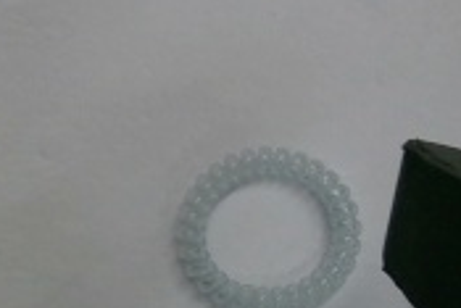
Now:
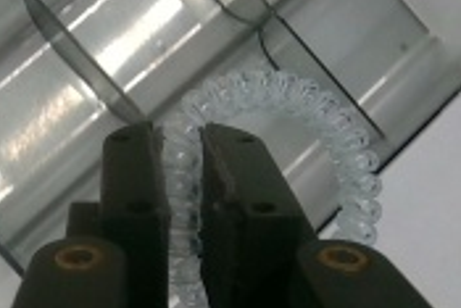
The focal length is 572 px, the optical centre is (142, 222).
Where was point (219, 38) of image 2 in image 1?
out of view
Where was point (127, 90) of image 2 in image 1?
out of view
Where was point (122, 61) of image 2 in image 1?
out of view
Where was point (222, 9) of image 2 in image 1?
out of view
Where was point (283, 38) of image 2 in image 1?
out of view
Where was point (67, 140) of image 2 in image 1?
out of view
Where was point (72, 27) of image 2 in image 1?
out of view
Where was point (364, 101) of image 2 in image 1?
out of view
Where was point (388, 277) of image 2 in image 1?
on the gripper
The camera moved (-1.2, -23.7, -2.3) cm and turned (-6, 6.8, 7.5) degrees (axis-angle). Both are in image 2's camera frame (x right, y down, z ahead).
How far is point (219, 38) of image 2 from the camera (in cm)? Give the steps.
Match in image 1: out of view, so can't triangulate
Depth by eye ≈ 21.0 cm
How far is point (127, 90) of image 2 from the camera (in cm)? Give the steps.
Match in image 1: out of view, so can't triangulate
Depth by eye ≈ 20.6 cm
